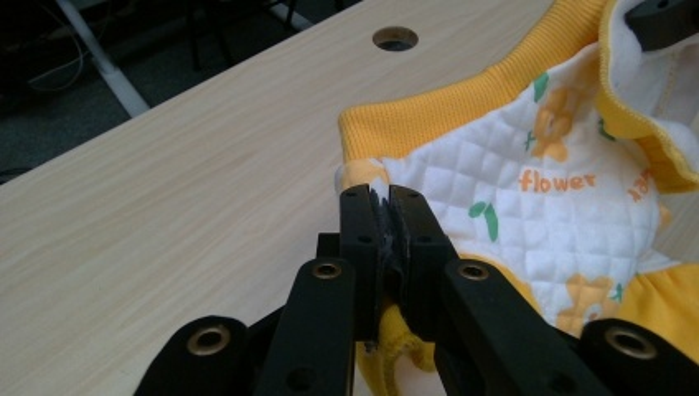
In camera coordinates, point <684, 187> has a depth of 14.5 centimeters.
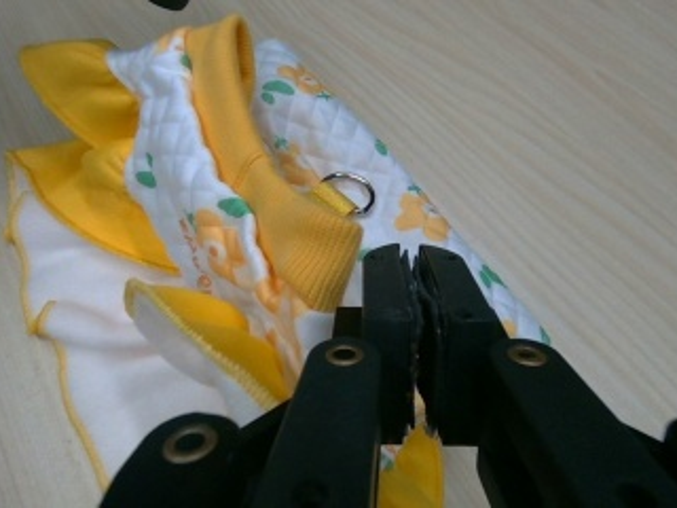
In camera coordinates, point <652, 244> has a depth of 21.5 centimeters.
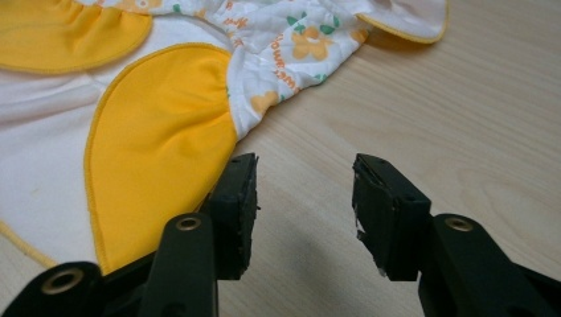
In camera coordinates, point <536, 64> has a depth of 20.7 centimeters.
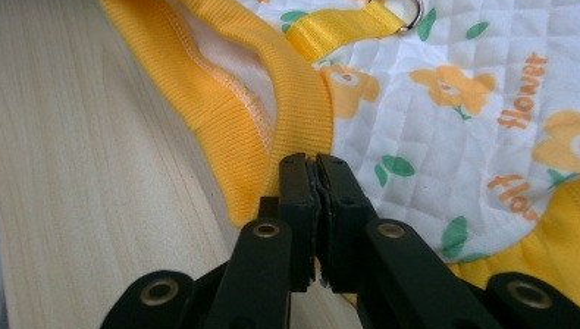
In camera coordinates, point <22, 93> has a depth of 15.8 centimeters.
